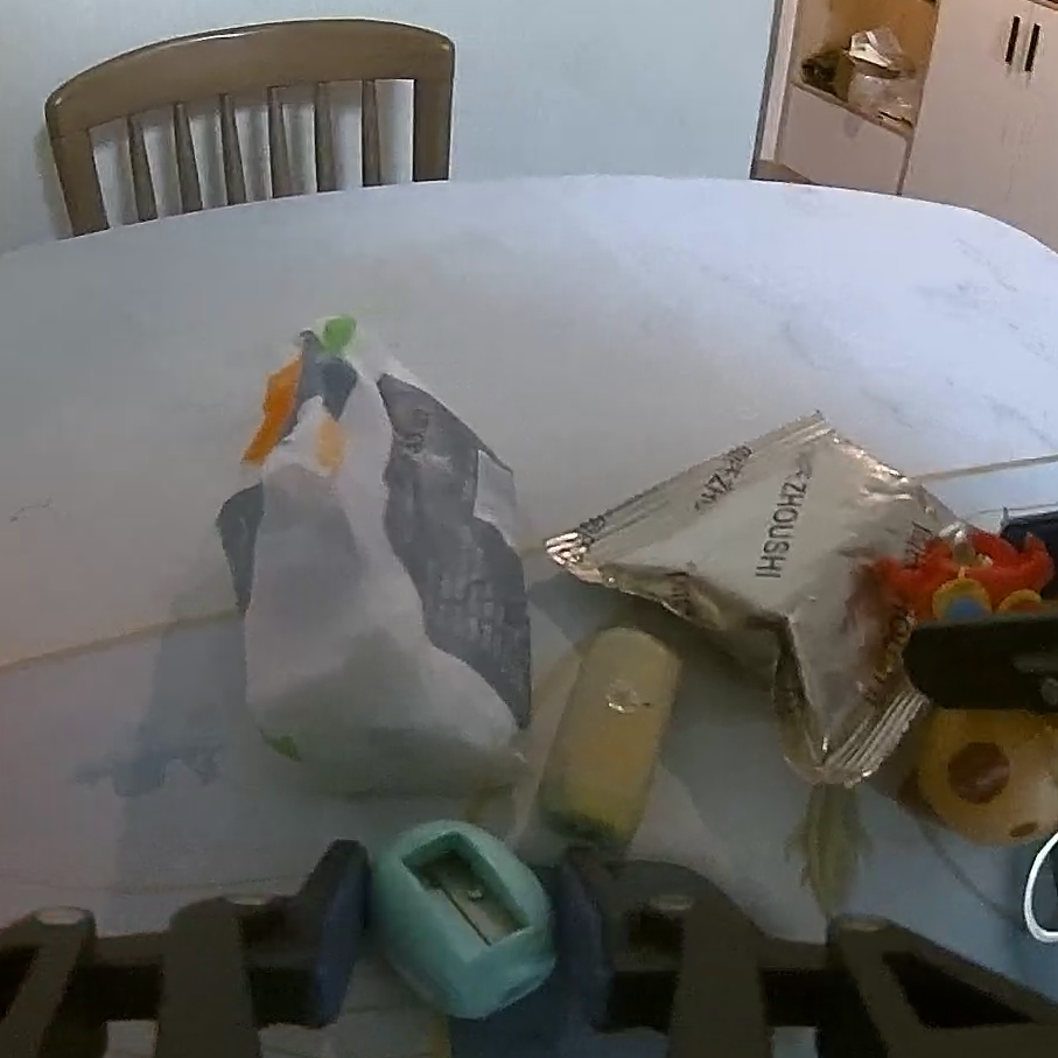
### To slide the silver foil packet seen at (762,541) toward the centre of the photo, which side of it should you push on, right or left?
Right.

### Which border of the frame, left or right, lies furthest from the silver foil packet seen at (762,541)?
Left.

